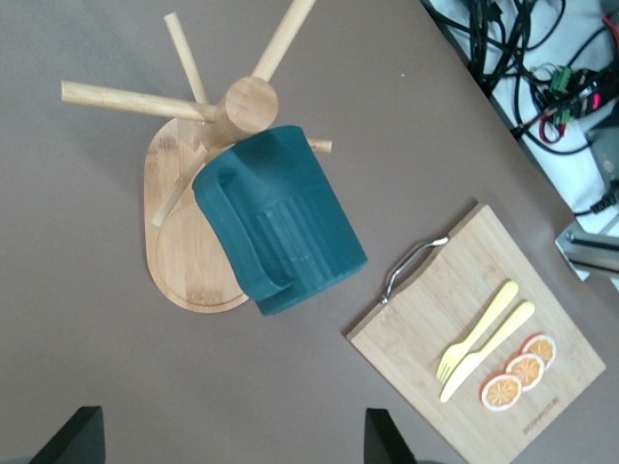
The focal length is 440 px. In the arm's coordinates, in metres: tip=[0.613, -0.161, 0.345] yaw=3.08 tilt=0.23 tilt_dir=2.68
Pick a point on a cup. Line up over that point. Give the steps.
Cup: pixel (280, 220)
Spot straight below the gripper: (187, 271)
Gap right in the image ≈ 0.043 m
Gap up in the image ≈ 0.072 m
Image right, in the arm's axes = (cos(yaw), sin(yaw)) = (cos(3.08), sin(3.08)) = (-0.998, 0.062)
Image up, in the arm's axes = (-sin(yaw), cos(yaw)) = (-0.062, -0.998)
Move = gap right × image right + gap up × image up = 0.043 × (-0.998, 0.062) + 0.072 × (-0.062, -0.998) = (-0.047, -0.069) m
Target = tip + move = (0.613, -0.161) + (-0.047, -0.069) = (0.566, -0.230) m
Distance to move = √((-0.047)² + (-0.069)²) = 0.083 m
Already lined up (within 0.02 m)? 0.083 ≥ 0.02, so no
